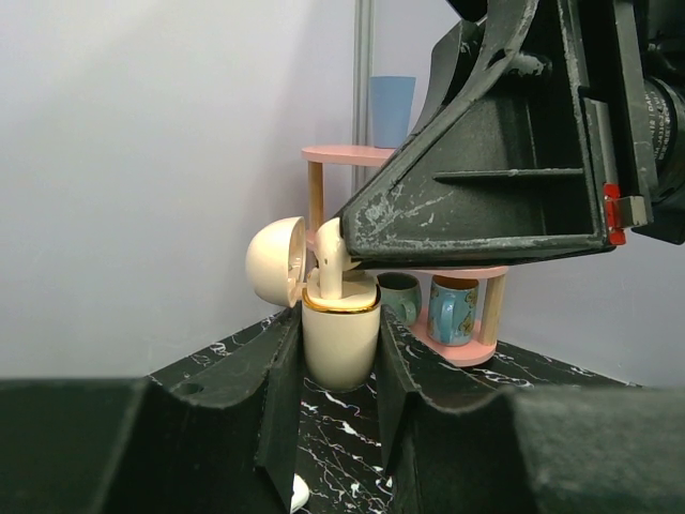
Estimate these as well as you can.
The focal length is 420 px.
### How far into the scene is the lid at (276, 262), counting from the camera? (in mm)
about 109 mm

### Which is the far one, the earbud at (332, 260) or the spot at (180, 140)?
the spot at (180, 140)

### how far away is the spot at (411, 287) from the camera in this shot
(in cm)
about 82 cm

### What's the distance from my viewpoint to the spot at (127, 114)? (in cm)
about 59 cm

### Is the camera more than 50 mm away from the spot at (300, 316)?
yes

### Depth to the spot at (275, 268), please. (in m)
about 0.11 m

